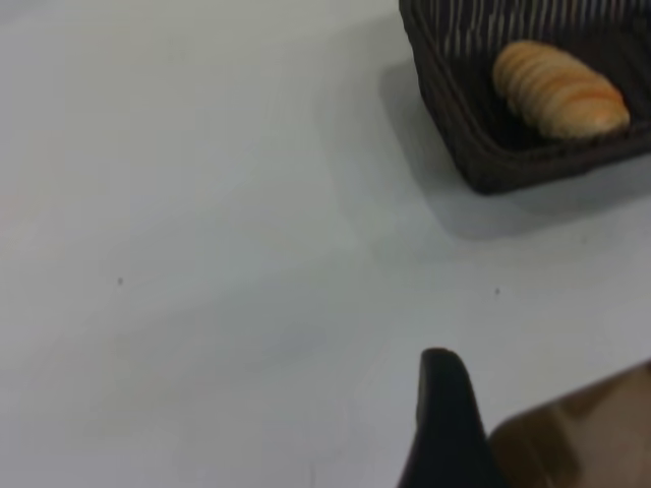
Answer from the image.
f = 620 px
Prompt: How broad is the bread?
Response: 6.4cm, roughly.

